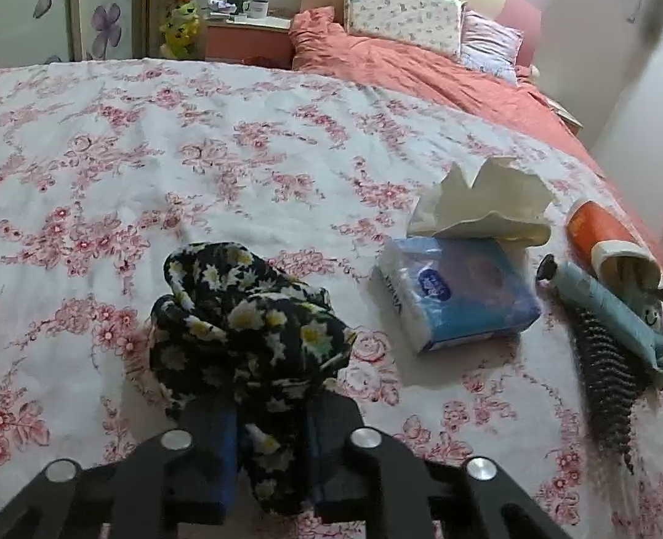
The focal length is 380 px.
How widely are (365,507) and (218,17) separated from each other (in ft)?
6.421

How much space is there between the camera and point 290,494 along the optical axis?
0.090 meters

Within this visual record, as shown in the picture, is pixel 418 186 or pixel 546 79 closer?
pixel 418 186

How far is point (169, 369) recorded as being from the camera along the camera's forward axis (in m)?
0.101

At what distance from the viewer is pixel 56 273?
13.2cm

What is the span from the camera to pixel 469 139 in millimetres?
338

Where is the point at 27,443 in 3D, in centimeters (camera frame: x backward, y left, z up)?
(-8.6, 9.9, -5.9)

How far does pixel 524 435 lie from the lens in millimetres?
143

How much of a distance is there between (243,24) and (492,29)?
55.19 inches

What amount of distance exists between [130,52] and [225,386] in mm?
2167

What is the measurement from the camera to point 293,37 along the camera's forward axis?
1.457 meters

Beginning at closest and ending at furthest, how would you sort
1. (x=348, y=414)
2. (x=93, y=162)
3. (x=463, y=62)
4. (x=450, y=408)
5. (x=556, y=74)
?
1. (x=348, y=414)
2. (x=450, y=408)
3. (x=93, y=162)
4. (x=463, y=62)
5. (x=556, y=74)

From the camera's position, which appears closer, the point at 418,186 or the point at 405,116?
the point at 418,186

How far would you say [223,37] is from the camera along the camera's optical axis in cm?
155.0

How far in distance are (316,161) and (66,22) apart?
4.646ft

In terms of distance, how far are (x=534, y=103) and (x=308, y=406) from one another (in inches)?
85.02

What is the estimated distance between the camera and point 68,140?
195 millimetres

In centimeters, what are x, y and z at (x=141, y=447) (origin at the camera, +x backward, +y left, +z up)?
(-6.5, 3.8, -3.7)

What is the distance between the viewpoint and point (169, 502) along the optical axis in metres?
0.056

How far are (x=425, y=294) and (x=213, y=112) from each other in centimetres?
20.0

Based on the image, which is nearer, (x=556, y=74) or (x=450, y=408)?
(x=450, y=408)

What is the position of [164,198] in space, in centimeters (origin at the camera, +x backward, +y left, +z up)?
(-17.9, 8.5, 3.7)

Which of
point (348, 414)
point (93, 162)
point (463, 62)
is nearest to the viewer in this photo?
point (348, 414)
